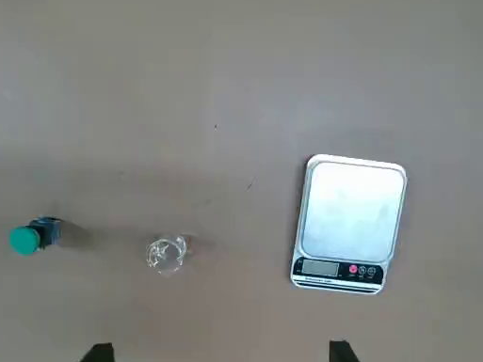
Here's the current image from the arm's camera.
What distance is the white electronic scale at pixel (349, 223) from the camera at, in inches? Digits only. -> 20.8
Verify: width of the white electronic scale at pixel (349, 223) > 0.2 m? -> No.
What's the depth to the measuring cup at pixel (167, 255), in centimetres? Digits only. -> 56.5
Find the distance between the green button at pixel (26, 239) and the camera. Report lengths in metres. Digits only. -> 0.481
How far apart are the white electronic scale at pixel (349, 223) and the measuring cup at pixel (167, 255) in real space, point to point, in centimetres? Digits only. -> 28.0
